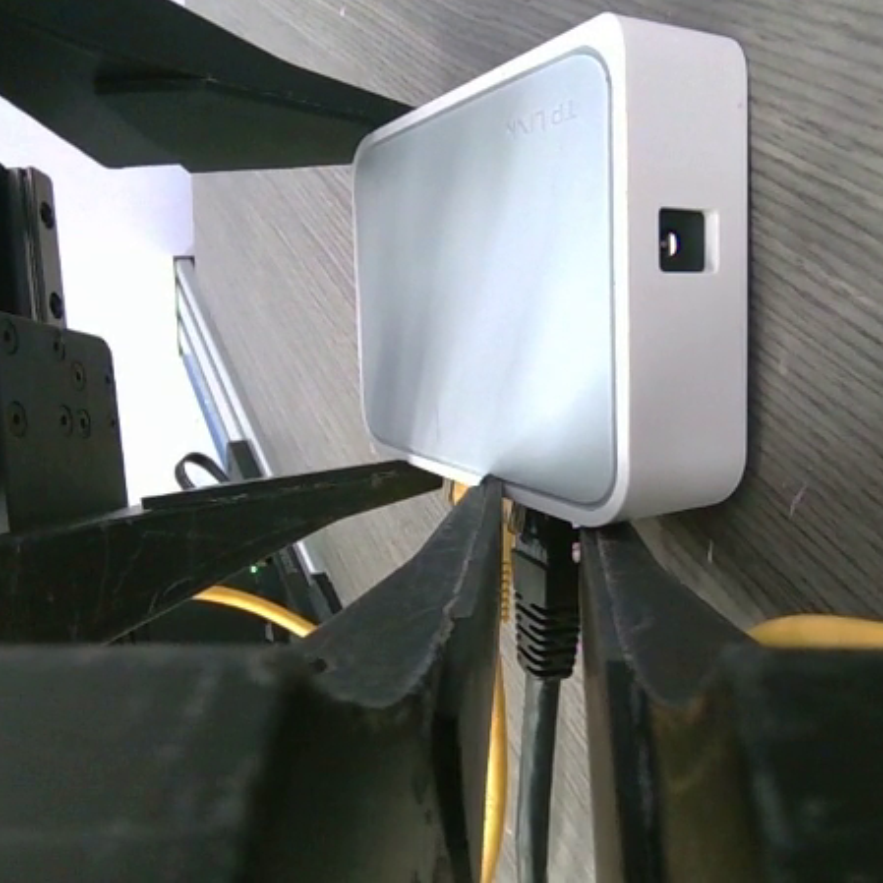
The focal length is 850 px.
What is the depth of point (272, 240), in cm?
36.6
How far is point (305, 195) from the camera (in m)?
0.314
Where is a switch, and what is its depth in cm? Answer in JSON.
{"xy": [508, 292], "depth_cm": 13.4}
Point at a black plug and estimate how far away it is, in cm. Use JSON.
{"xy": [543, 598], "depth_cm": 14.2}
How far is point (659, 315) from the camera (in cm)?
11.3
